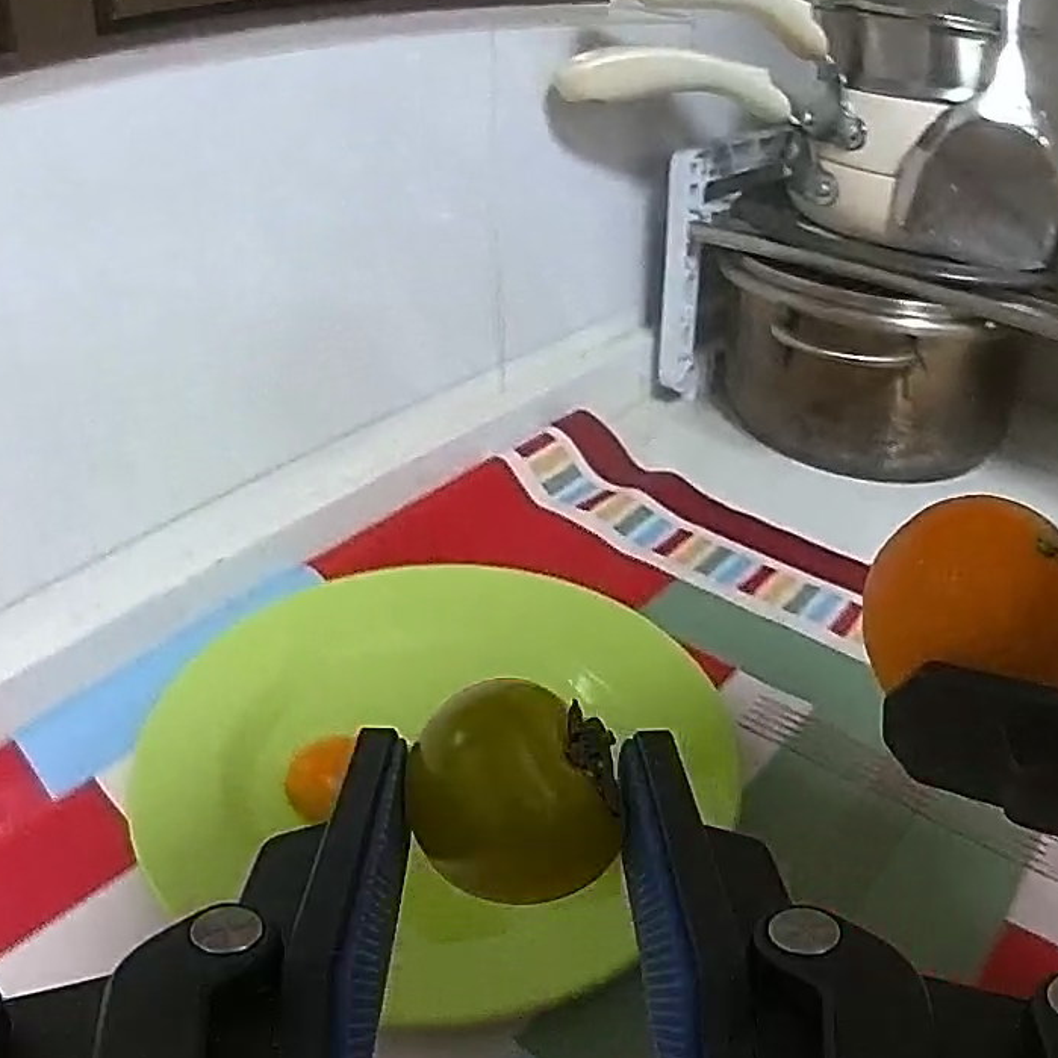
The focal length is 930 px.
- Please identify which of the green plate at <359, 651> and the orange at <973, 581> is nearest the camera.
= orange
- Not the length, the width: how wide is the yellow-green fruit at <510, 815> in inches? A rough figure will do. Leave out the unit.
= 1
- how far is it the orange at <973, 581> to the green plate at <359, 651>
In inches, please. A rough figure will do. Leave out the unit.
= 12
